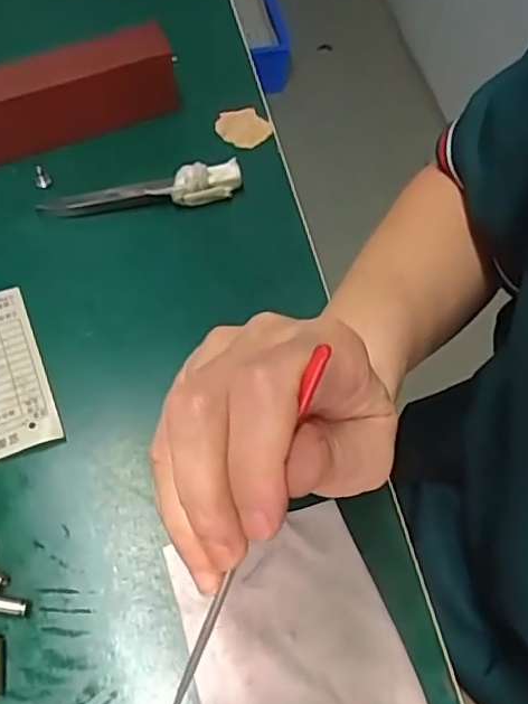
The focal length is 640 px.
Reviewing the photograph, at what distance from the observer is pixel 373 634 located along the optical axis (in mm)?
248

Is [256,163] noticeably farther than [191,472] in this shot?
Yes

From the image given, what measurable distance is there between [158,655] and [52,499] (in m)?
0.084

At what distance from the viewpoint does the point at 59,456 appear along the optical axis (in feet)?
0.936

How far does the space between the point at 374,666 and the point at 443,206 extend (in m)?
0.226

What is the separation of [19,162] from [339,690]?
323 mm

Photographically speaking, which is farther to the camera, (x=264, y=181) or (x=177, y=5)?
(x=177, y=5)

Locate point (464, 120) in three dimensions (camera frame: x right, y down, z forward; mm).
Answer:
(98, -111, 340)

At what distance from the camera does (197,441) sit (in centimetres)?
15.5

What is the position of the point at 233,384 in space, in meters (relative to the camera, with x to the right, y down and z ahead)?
(-0.008, 0.009, 0.155)

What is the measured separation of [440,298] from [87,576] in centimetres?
20.4

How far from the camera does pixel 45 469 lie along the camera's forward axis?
0.282m

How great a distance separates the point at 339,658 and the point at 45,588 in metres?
0.126

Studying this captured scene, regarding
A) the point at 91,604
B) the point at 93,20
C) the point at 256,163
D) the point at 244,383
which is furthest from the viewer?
the point at 93,20

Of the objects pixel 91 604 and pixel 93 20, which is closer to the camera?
pixel 91 604

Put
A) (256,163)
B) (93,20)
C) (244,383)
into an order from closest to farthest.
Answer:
1. (244,383)
2. (256,163)
3. (93,20)

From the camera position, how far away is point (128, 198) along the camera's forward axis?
0.351m

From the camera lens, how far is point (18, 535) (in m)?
0.267

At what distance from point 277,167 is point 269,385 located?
26.7 cm

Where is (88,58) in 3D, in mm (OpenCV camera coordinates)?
(-91, -148, 350)

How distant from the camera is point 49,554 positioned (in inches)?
10.35

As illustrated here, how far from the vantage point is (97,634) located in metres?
0.247

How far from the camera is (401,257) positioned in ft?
1.034
